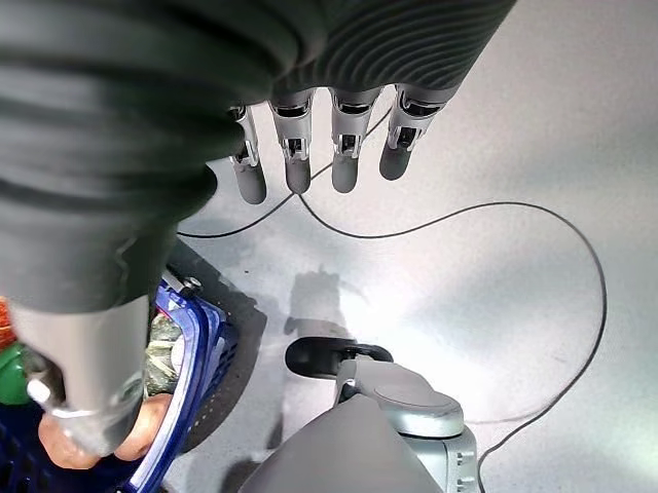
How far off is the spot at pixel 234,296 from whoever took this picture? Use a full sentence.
Seen from the camera, the spot at pixel 234,296 lies at a depth of 63.8cm.
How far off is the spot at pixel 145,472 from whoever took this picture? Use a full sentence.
Seen from the camera, the spot at pixel 145,472 lies at a depth of 29.6cm.
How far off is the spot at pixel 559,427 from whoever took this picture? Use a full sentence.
Seen from the camera, the spot at pixel 559,427 lies at a depth of 55.9cm.
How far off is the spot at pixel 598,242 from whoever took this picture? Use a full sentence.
Seen from the camera, the spot at pixel 598,242 lies at a depth of 59.1cm.
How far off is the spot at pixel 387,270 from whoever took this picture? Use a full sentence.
Seen from the camera, the spot at pixel 387,270 lies at a depth of 61.8cm.
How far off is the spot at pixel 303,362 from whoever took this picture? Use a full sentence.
Seen from the camera, the spot at pixel 303,362 lies at a depth of 58.2cm.
